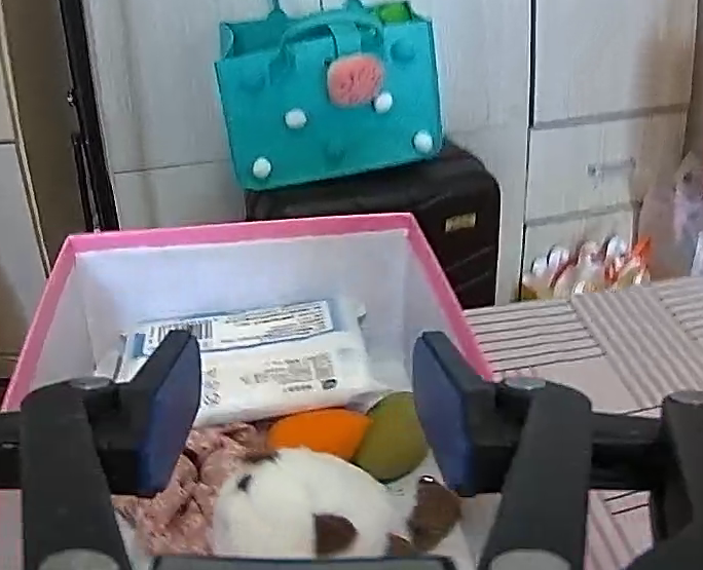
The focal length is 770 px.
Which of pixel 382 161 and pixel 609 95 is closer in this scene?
pixel 382 161

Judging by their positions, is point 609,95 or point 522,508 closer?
point 522,508

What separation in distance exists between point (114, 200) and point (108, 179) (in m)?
0.04

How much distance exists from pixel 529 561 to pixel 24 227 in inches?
51.48

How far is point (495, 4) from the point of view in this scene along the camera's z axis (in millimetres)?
1110

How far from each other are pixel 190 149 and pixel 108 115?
13.5cm

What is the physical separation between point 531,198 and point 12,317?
95.5cm

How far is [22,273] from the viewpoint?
50.19 inches

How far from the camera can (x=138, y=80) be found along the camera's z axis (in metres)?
1.05

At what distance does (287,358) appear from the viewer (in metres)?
0.40

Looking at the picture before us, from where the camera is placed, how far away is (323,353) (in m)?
0.40

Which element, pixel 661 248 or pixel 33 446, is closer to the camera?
pixel 33 446

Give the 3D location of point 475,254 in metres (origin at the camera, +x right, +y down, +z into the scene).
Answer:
(0.174, -0.041, 1.070)

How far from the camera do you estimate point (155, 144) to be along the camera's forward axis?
3.631 ft

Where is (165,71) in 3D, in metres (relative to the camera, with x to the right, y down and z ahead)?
(-0.267, -0.305, 1.054)

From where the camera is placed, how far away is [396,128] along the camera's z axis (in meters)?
0.99

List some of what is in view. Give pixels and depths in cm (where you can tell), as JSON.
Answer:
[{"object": "green sponge egg", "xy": [390, 434], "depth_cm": 38.3}, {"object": "white wipes packet", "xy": [273, 356], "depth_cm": 39.8}, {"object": "orange sponge egg", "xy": [316, 429]}]

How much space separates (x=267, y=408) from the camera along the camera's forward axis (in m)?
0.37
